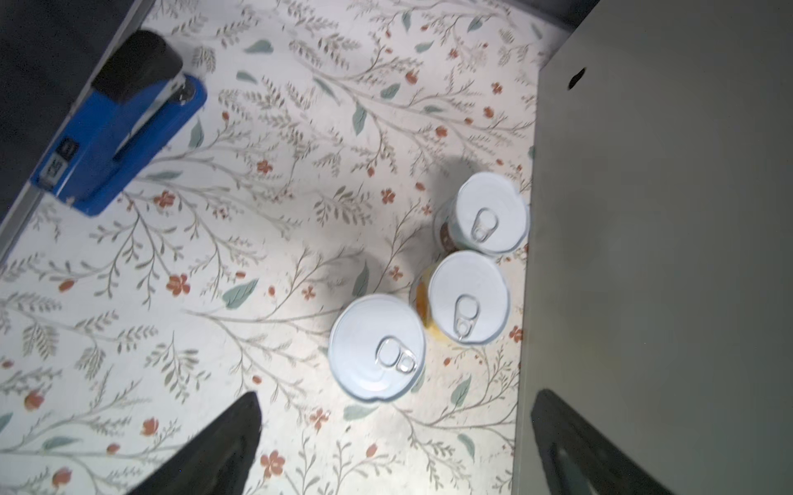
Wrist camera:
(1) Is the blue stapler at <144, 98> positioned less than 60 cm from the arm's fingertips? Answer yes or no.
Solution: Yes
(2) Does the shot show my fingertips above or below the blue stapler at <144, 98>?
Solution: Below
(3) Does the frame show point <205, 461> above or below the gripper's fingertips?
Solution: Below
